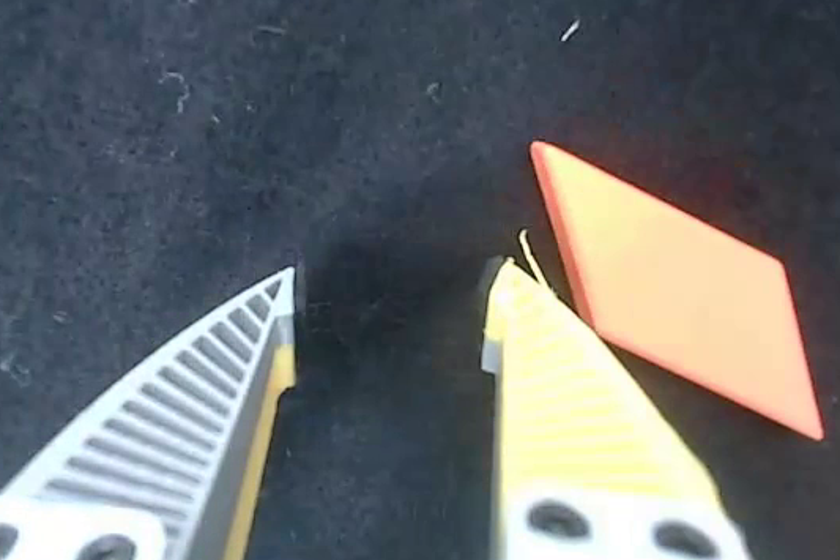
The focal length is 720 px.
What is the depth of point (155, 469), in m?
0.083
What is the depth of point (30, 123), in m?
0.123
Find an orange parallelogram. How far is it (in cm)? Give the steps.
Position in the image: (680, 289)
Endpoints: (643, 357), (710, 225)
Size in the image = sqrt((710 - 643)^2 + (357 - 225)^2) = 148 px
Actual size ≈ 2.6 cm
Depth = focal length * actual size / size in the image = 720 * 2.6 / 148 = 12.6 cm
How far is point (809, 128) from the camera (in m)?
0.126
